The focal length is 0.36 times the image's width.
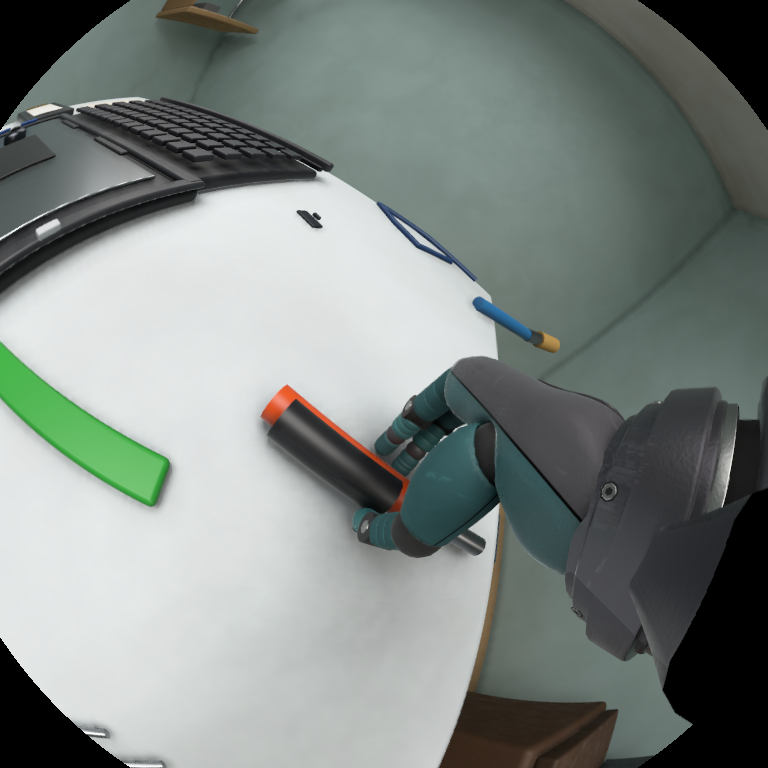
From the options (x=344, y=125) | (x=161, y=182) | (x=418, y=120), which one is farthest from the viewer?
(x=344, y=125)

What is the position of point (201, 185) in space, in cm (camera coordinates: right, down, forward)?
(-20.4, -22.2, 20.6)

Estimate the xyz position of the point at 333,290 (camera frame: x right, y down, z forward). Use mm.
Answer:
(-52, -96, 271)

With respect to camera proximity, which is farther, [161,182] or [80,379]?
[161,182]

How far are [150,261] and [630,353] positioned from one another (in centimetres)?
195.3

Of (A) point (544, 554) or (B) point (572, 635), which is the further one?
(B) point (572, 635)

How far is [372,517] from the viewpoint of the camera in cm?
12.3

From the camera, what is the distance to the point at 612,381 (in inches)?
48.44

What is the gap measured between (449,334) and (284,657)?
377 mm

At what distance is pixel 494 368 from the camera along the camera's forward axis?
101 millimetres

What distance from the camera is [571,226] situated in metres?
1.183

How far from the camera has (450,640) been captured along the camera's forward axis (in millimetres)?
132

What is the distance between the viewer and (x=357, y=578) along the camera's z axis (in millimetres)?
134

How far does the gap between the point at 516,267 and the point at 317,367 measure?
168.7 centimetres

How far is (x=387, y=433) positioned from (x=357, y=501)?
0.047 metres

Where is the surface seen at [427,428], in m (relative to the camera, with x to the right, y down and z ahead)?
(0.026, 0.026, 0.161)

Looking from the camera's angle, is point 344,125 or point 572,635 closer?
point 572,635

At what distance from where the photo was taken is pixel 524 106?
0.820m

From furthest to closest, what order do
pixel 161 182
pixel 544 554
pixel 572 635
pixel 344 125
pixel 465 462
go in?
1. pixel 344 125
2. pixel 572 635
3. pixel 161 182
4. pixel 465 462
5. pixel 544 554

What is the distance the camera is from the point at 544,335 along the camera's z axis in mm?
621

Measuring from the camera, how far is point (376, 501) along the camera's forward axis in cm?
14.7

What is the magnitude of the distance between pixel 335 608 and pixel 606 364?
6.172 ft

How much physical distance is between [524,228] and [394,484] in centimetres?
171.3
